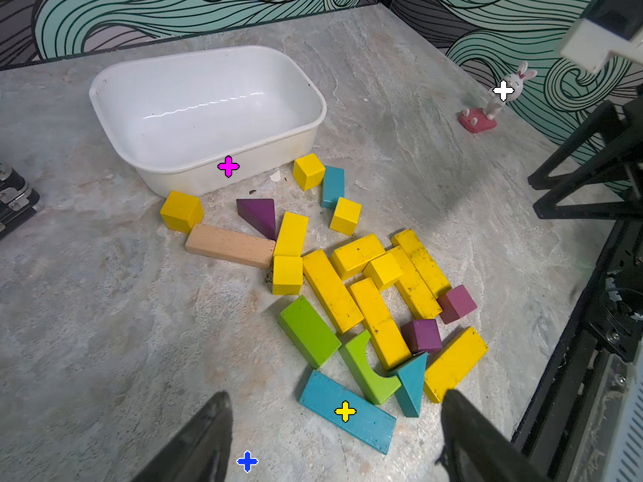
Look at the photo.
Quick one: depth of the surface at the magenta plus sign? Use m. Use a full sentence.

From the look of it, the surface at the magenta plus sign is 0.310m from the camera.

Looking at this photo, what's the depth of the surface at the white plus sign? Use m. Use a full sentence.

The surface at the white plus sign sits 0.479m from the camera.

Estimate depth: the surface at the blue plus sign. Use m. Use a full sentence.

In camera coordinates, the surface at the blue plus sign has a depth of 0.227m.

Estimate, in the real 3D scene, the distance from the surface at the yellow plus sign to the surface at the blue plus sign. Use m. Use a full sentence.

The distance of the surface at the yellow plus sign from the surface at the blue plus sign is about 0.090m.

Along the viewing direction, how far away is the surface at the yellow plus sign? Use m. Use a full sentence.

The range from the camera to the surface at the yellow plus sign is 0.243m.

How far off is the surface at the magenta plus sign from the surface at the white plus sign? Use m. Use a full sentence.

The distance of the surface at the white plus sign from the surface at the magenta plus sign is about 0.501m.

